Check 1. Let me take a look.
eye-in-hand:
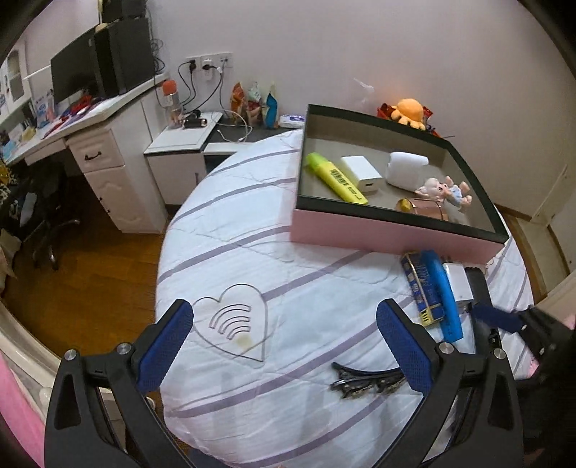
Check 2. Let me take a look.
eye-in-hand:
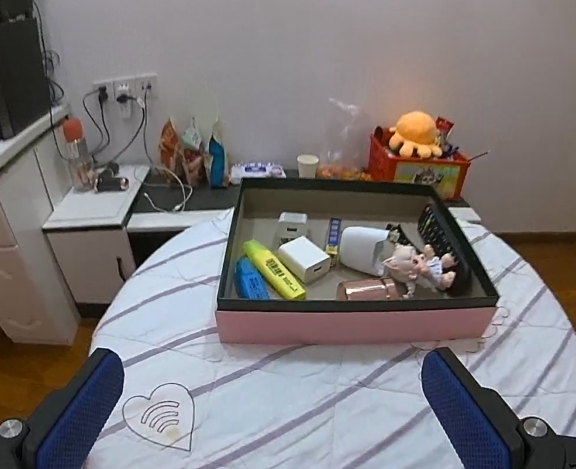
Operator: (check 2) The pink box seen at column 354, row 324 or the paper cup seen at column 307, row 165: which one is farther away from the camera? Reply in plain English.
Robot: I think the paper cup.
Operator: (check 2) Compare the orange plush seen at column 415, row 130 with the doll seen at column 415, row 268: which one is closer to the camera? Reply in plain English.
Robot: The doll is nearer the lens.
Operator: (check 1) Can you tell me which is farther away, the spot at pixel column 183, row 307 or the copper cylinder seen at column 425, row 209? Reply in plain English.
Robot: The copper cylinder seen at column 425, row 209, it's more distant.
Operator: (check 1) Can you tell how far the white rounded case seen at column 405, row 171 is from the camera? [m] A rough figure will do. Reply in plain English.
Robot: I'd estimate 0.26 m.
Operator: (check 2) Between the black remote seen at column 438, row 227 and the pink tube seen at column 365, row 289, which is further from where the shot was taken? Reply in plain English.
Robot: The farther one is the black remote.
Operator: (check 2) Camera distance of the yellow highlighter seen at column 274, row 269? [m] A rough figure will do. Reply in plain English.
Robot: The yellow highlighter seen at column 274, row 269 sits about 0.41 m away.
